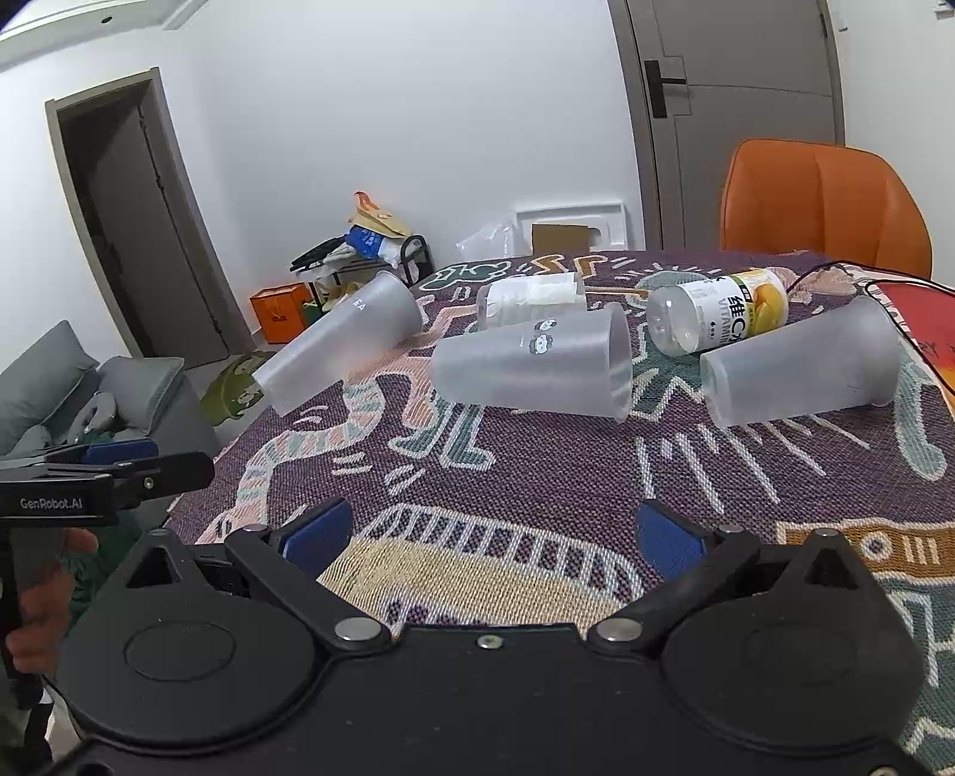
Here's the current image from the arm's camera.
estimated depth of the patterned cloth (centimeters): 27.9
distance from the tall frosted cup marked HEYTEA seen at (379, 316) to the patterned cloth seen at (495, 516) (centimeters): 26.5
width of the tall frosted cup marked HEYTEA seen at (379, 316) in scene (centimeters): 6.7
